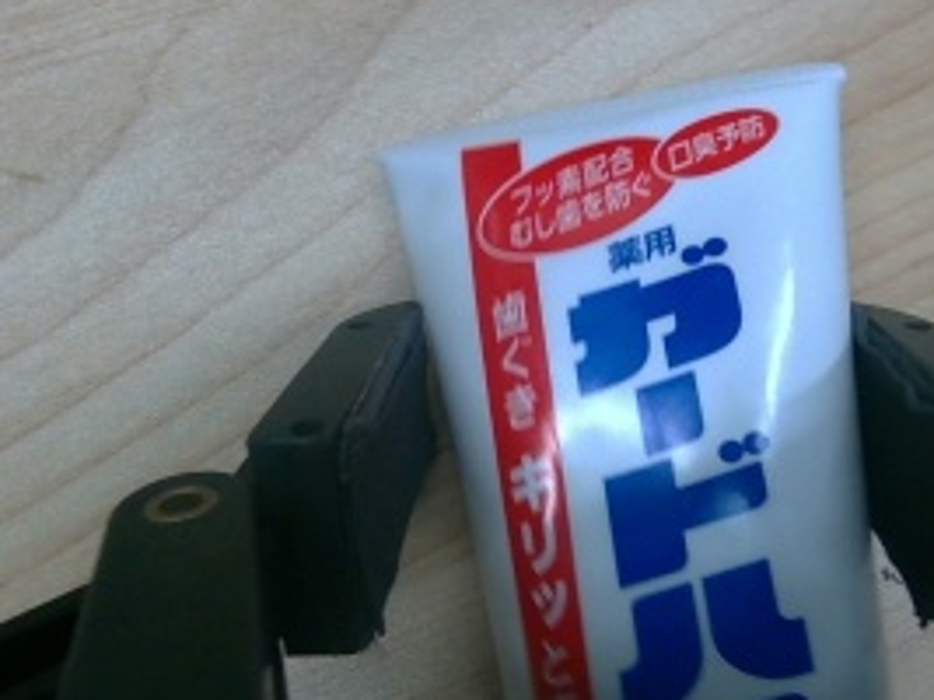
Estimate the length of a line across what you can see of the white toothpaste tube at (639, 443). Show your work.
Actual span ≈ 4.4 cm
Opposite edges: (462, 458), (856, 426)
Apparent span = √((856 - 462)² + (458 - 426)²) = 395 px
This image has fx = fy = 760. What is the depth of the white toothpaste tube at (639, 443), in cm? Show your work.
Distance = focal length × actual span / apparent span = 760 × 4.4 / 395 = 8.5 cm
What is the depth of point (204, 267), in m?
0.107
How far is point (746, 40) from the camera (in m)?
0.114
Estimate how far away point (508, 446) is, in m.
0.083
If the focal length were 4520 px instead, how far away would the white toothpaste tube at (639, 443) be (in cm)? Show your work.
Distance = focal length × actual span / apparent span = 4520 × 4.4 / 395 = 50.3 cm
